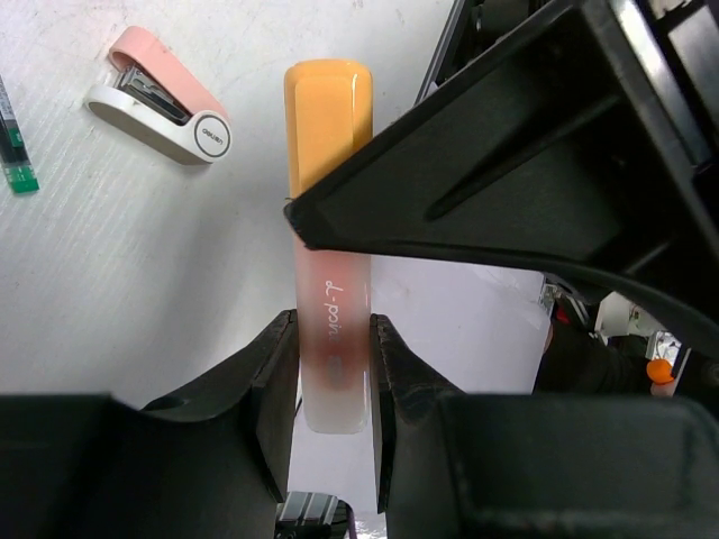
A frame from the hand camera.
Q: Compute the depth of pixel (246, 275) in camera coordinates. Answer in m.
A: 0.284
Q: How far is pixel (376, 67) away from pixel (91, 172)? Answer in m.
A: 0.238
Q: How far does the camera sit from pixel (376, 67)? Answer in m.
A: 0.355
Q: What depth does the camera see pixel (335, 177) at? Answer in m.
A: 0.106
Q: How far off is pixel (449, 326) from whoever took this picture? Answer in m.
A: 0.511
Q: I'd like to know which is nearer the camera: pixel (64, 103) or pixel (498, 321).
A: pixel (64, 103)
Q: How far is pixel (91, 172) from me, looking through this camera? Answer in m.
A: 0.207
